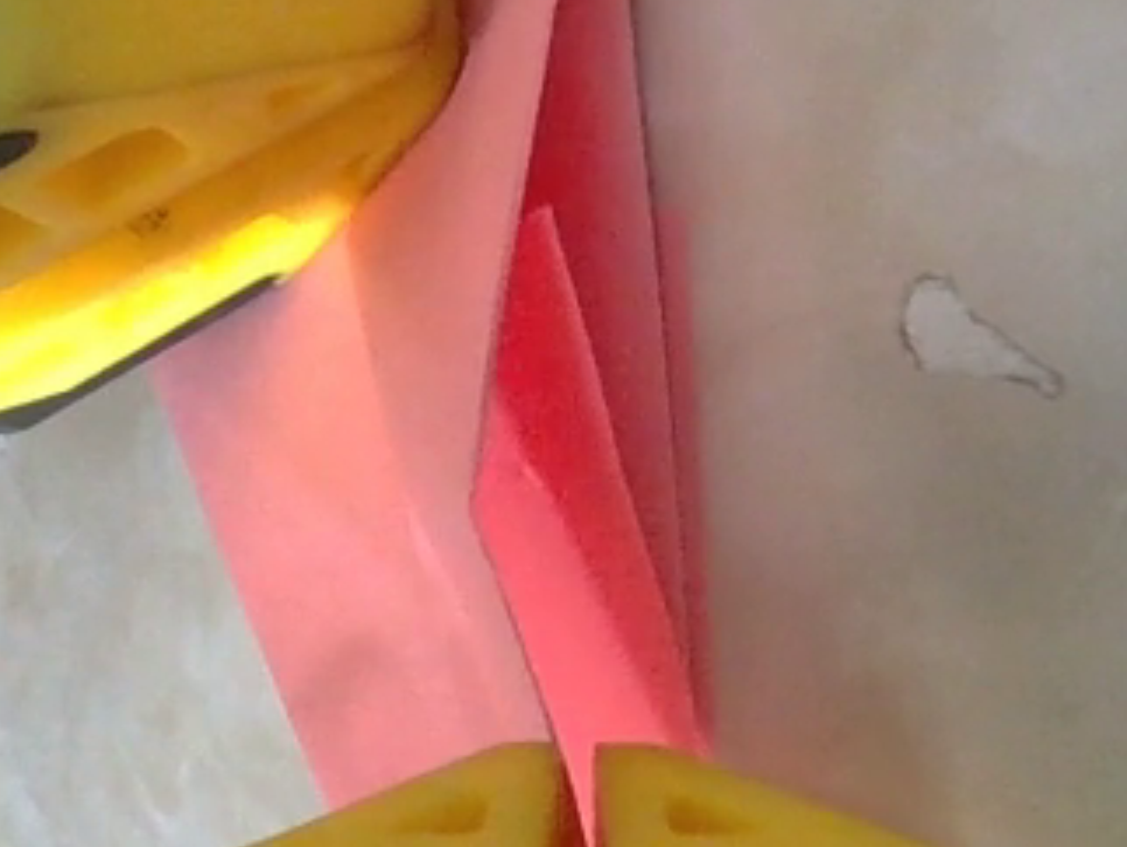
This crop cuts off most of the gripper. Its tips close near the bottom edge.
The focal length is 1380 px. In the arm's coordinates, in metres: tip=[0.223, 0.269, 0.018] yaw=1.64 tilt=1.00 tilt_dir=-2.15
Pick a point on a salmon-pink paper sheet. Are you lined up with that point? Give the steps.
Salmon-pink paper sheet: pixel (428, 456)
Where the gripper would land, going straight down: (707, 786)
Gap right in the image ≈ -0.034 m
Gap up in the image ≈ 0.023 m
Image right, in the arm's axes = (cos(yaw), sin(yaw)) = (cos(1.64), sin(1.64)) = (-0.069, 0.998)
Image up, in the arm's axes = (-sin(yaw), cos(yaw)) = (-0.998, -0.069)
Move = gap right × image right + gap up × image up = -0.034 × (-0.069, 0.998) + 0.023 × (-0.998, -0.069) = (-0.021, -0.036) m
Goal = tip + move = (0.223, 0.269) + (-0.021, -0.036) = (0.202, 0.233) m
Distance to move = √((-0.021)² + (-0.036)²) = 0.042 m
Lined up (within 0.02 m)? 0.042 ≥ 0.02, so no
